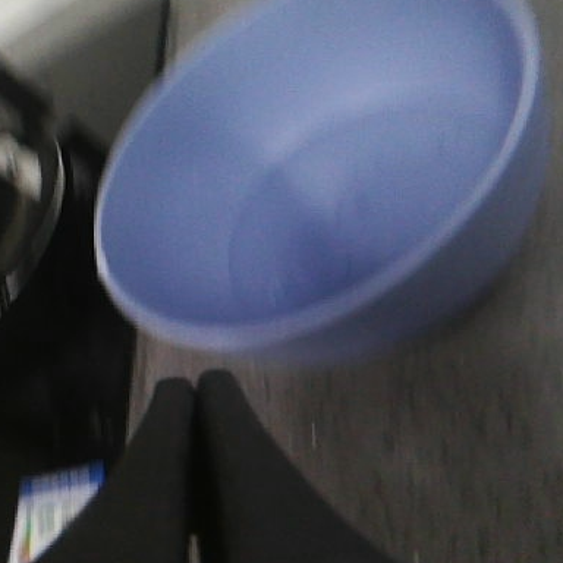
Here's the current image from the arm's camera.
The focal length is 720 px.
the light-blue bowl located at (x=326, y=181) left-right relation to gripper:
right
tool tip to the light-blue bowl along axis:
166 mm
